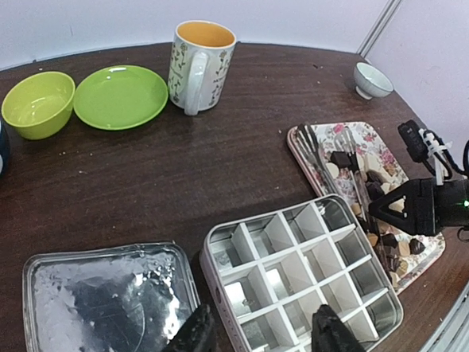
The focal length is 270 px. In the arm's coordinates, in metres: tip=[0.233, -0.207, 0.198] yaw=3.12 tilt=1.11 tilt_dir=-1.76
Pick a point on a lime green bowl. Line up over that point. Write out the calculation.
Lime green bowl: at (37, 106)
Where the gripper would land: (205, 338)
Error right in the picture ≈ -0.302 m
Error up in the picture ≈ 0.247 m
Picture right, in the arm's axes = (cos(yaw), sin(yaw)) = (cos(3.12), sin(3.12)) = (-1.000, 0.022)
Picture up, in the arm's axes = (-sin(yaw), cos(yaw)) = (-0.022, -1.000)
Move = error right · picture right + error up · picture up = -0.302 · (-1.000, 0.022) + 0.247 · (-0.022, -1.000) = (0.297, -0.254) m
New position = tip + move = (0.233, -0.207) + (0.297, -0.254) = (0.530, -0.461) m
Distance to move = √(0.297² + (-0.254)²) = 0.391 m
Lined up before moving (within 0.02 m)? 0.391 ≥ 0.02, so no
